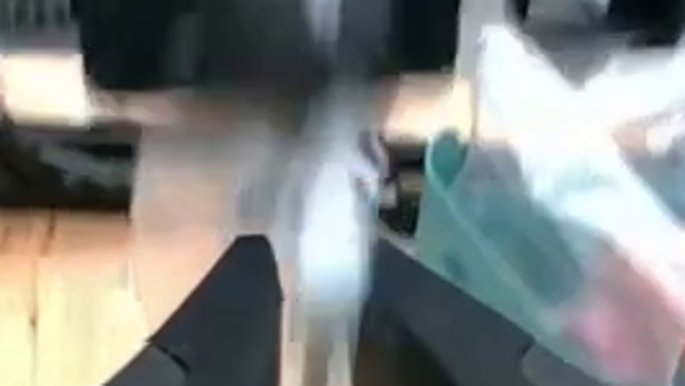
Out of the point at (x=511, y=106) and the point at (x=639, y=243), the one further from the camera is the point at (x=511, y=106).
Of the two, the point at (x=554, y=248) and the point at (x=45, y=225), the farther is the point at (x=45, y=225).
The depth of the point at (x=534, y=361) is 7.4 centimeters.
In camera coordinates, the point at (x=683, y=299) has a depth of 30.6 centimeters.
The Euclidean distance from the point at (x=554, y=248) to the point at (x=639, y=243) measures 3.1 centimeters.
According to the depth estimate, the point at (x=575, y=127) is 38.5 centimeters from the camera.
